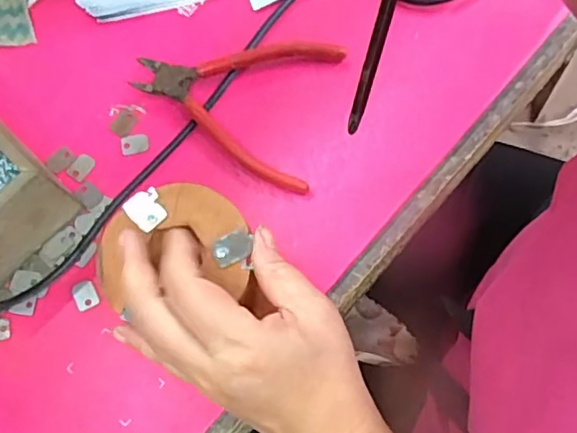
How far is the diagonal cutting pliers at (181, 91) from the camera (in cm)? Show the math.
Edge pixels: (139, 60), (344, 58)
Physical size parallel to the image plane ≈ 14.6 cm
Size in pixels = √((344 − 139)² + (60 − 58)²) = 205 px
Focal length ≈ 570 px
Distance from the camera = focal length × physical size / size in pixels = 570 × 14.6 / 205 = 40.6 cm
